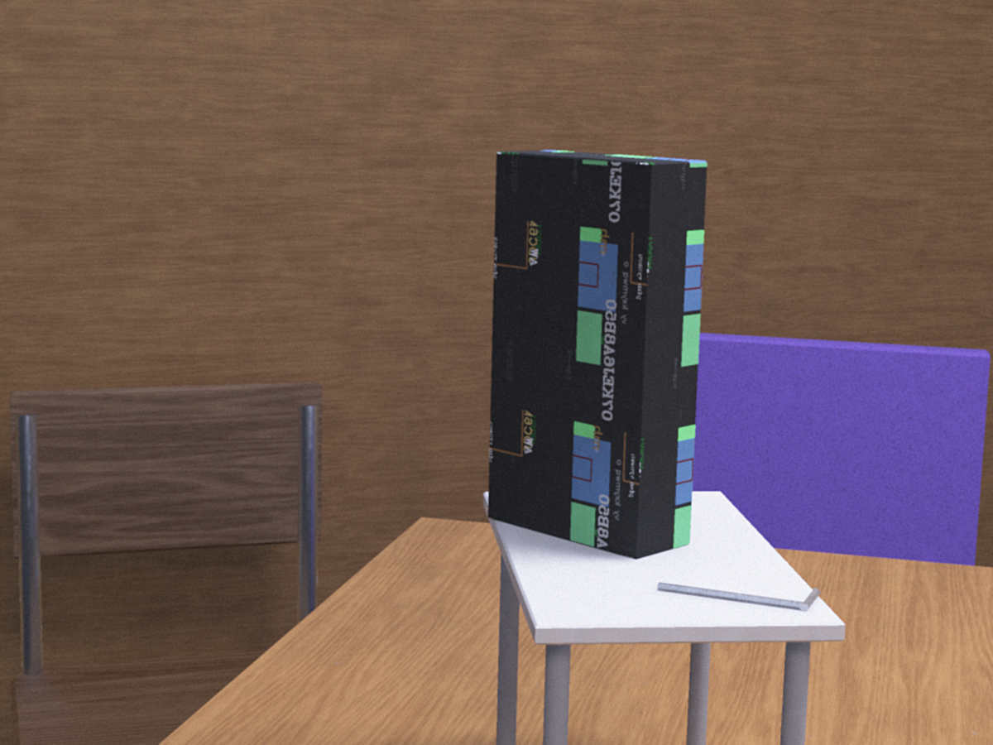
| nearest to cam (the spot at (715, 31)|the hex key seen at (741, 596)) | hex key seen at (741, 596) |
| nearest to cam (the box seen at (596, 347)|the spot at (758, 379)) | box seen at (596, 347) |
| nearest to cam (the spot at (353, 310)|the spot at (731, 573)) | spot at (731, 573) |
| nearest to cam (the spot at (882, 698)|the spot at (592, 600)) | spot at (592, 600) |
